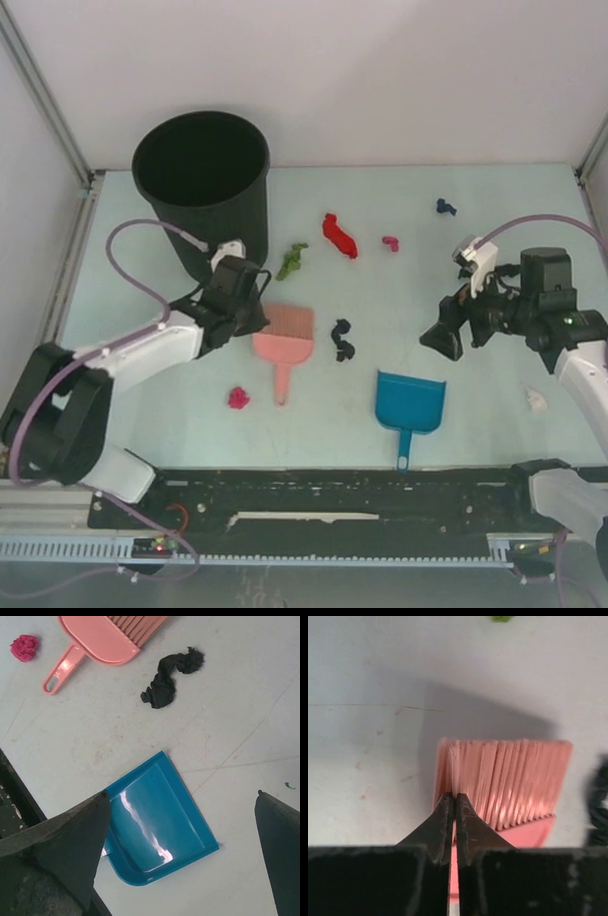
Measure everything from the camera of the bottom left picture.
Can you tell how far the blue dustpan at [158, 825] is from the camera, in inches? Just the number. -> 12
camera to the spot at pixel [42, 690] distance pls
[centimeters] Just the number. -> 40
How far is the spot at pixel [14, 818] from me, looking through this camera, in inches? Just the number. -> 15
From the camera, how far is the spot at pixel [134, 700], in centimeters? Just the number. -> 35
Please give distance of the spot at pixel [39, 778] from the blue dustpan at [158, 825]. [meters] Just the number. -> 0.18
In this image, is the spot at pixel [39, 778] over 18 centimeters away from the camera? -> yes
